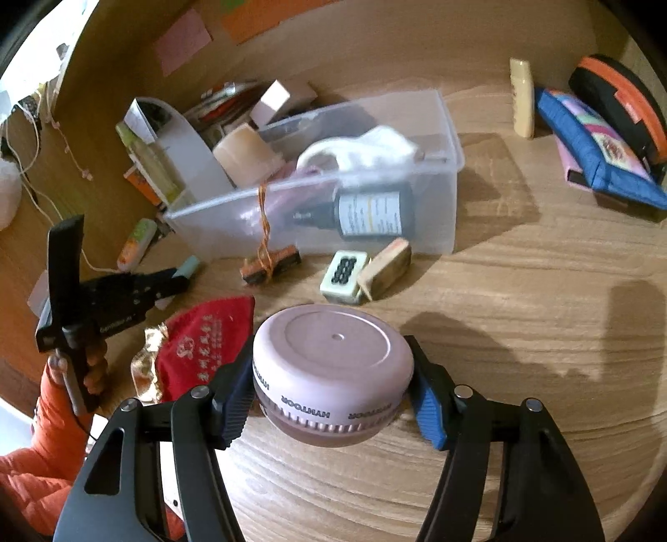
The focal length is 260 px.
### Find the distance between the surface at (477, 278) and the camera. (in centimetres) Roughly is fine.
15 cm

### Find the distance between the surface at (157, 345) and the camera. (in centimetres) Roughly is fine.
15 cm

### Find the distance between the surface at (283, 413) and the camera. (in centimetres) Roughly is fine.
7 cm

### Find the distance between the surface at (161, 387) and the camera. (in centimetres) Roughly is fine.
13 cm

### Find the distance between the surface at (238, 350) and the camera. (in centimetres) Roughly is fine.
14 cm

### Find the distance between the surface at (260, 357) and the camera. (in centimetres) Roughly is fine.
8 cm

